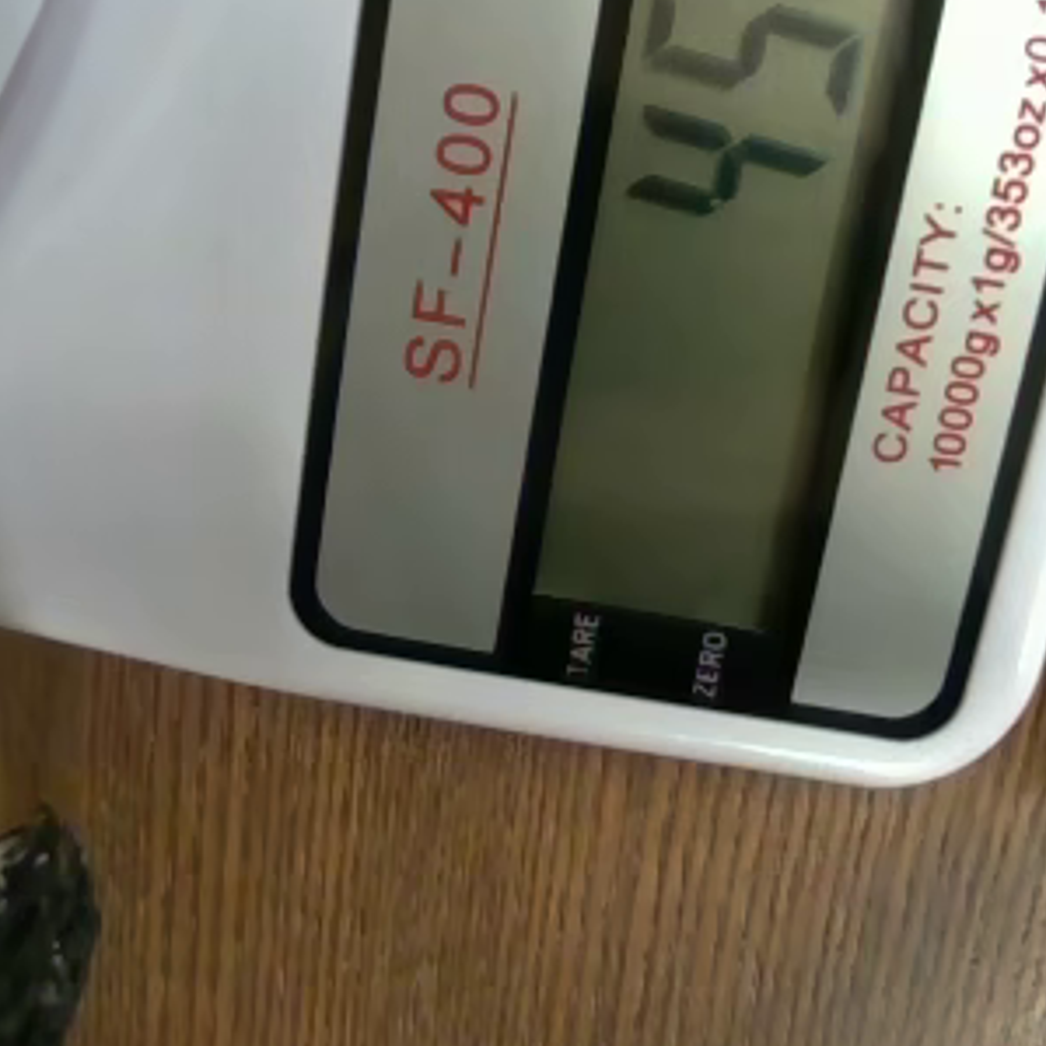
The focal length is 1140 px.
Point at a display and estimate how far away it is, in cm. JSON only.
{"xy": [767, 12], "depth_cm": 8.3}
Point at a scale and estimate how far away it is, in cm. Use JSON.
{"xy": [425, 316], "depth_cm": 8.7}
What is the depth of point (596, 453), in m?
0.090
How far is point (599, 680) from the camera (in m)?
0.094
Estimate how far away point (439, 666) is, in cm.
9.3
